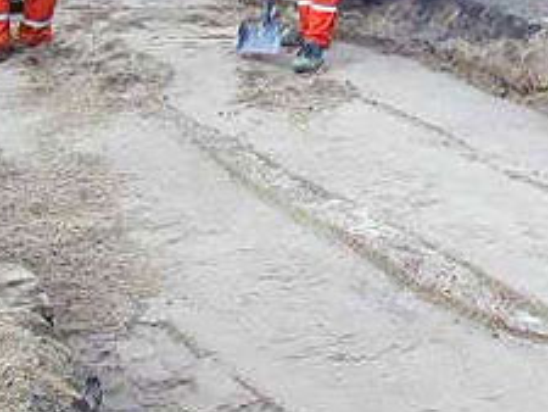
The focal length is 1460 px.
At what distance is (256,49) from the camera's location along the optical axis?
7439 mm

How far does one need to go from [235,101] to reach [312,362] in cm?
269

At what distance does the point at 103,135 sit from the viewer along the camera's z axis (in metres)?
6.47

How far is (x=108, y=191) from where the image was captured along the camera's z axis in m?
5.80

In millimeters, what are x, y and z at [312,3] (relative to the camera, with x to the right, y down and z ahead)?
(190, -990, 7101)

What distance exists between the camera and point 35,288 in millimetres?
4255

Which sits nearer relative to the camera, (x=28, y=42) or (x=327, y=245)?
(x=327, y=245)

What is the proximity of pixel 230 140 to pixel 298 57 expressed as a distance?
3.55 ft

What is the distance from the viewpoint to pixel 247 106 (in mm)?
6739

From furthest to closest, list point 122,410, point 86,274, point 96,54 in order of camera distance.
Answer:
1. point 96,54
2. point 86,274
3. point 122,410

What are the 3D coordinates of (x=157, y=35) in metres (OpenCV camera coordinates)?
(-0.64, -0.94, 8.06)

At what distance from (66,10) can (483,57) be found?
118 inches

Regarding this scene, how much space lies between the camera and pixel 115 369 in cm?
437

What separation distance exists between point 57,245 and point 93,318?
25.9 inches

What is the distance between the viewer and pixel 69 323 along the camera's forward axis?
4.68 meters

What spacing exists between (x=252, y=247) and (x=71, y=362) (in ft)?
4.65

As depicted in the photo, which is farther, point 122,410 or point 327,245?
point 327,245

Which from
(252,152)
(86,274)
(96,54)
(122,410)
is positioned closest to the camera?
(122,410)

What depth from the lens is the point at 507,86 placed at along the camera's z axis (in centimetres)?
674

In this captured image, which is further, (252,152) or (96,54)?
(96,54)

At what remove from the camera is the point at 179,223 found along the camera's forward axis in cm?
542

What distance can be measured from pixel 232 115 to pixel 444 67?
120cm

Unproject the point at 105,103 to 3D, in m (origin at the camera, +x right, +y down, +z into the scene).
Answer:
(-0.79, -0.48, 6.92)
